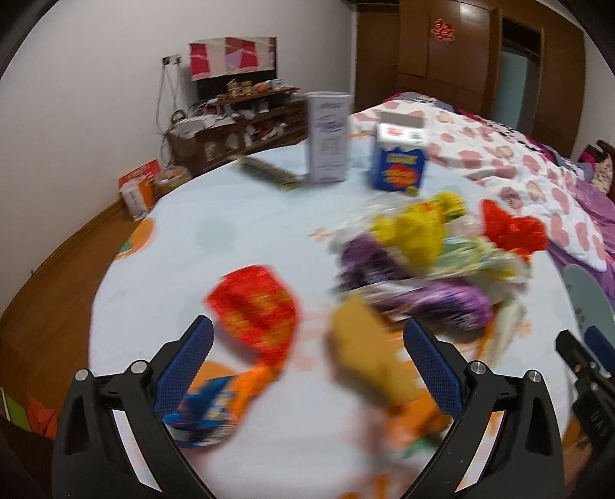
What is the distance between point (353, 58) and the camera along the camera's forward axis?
2.949 m

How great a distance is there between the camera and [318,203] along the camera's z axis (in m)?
0.290

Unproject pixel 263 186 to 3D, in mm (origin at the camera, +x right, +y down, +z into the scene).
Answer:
(-61, -91, 315)

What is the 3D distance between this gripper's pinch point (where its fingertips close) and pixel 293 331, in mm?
38

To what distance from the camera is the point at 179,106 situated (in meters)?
1.441

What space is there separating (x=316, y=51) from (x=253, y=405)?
136.71 inches

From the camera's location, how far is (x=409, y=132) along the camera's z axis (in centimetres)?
27.1

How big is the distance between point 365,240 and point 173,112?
2.014m

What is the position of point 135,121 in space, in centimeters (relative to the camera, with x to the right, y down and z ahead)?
(-128.8, -97.5, 121.2)

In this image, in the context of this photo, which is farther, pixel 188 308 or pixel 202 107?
pixel 202 107

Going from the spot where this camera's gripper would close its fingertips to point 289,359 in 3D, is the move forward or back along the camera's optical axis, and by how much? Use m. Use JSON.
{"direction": "forward", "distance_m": 0.025}

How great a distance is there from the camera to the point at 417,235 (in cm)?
15.5

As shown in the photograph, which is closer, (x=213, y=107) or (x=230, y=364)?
(x=230, y=364)

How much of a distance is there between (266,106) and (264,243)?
2.065 meters

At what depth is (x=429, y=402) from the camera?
12.5 centimetres

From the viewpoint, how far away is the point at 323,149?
29.9cm

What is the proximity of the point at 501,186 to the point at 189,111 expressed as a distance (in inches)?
83.52

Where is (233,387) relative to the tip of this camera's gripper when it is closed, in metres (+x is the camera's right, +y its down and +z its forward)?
(-0.044, 0.047, -0.009)

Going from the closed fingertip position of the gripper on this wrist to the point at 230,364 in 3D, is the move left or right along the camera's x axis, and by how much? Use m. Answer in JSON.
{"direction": "left", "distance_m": 0.055}

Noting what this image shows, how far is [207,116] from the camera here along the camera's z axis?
4.414 feet

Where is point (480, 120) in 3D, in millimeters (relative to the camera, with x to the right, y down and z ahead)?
(1339, -1025, 1254)

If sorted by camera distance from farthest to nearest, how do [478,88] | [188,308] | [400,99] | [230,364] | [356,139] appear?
[478,88]
[400,99]
[356,139]
[188,308]
[230,364]

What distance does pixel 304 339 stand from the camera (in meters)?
0.168

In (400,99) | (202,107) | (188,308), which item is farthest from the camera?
(202,107)

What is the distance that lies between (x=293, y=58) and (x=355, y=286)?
9.737 ft

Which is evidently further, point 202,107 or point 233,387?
point 202,107

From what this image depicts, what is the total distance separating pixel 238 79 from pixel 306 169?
6.508 feet
